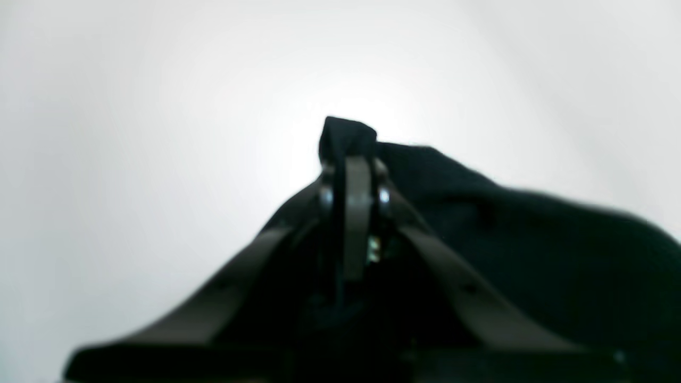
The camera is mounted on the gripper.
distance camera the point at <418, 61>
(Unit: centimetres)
Roughly 15.4 centimetres

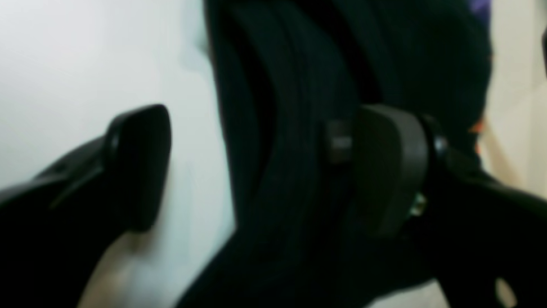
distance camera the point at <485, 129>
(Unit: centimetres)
Roughly 35.8 centimetres

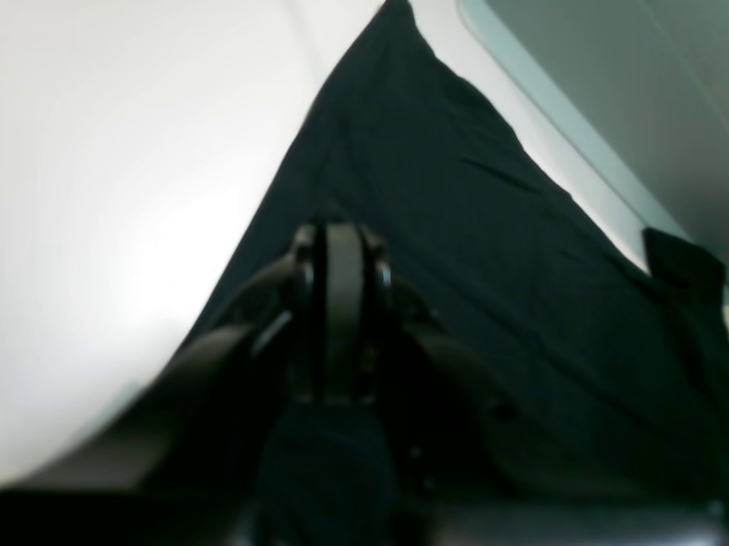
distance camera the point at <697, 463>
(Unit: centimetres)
Roughly 47.1 centimetres

